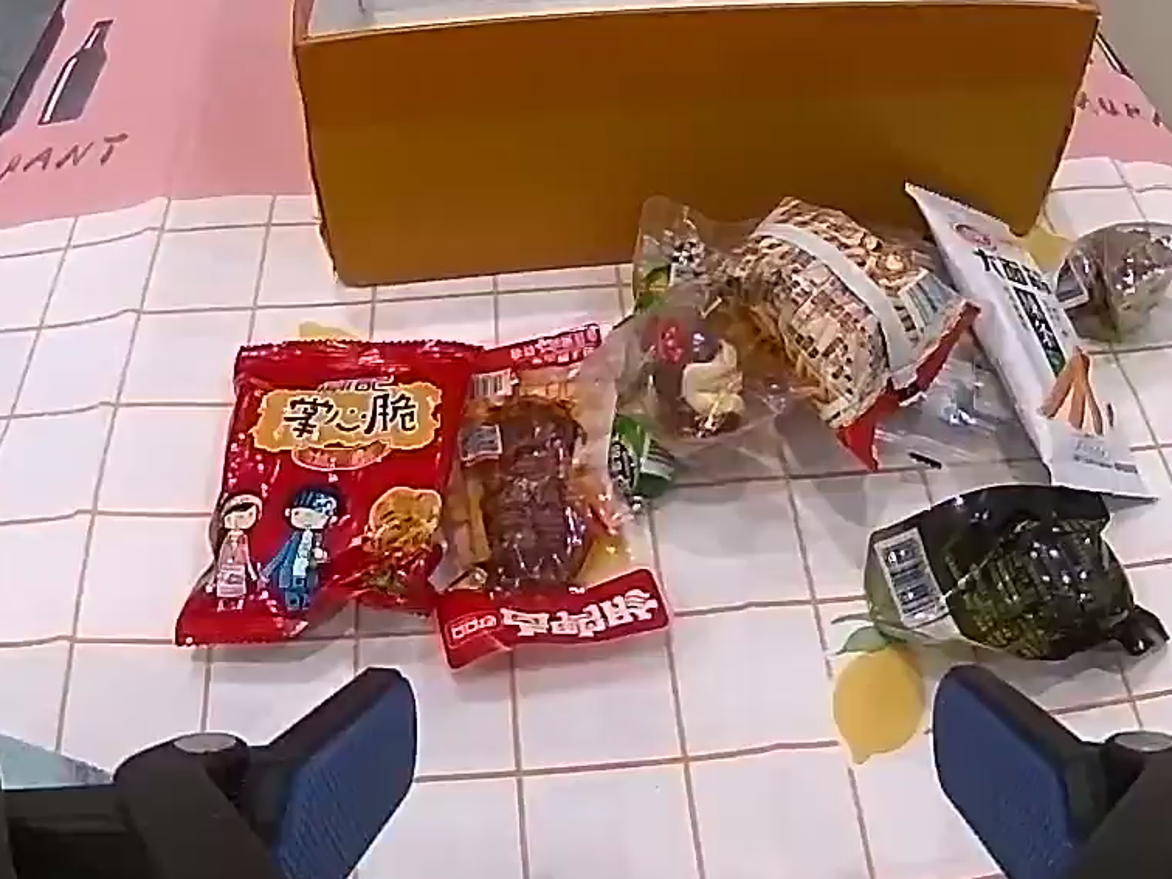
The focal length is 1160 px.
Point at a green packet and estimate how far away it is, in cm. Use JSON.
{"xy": [1017, 571], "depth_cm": 34.9}
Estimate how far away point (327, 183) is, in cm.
40.3
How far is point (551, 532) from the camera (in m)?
0.36
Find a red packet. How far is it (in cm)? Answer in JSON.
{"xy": [337, 465], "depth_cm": 35.8}
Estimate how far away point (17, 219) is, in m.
0.47
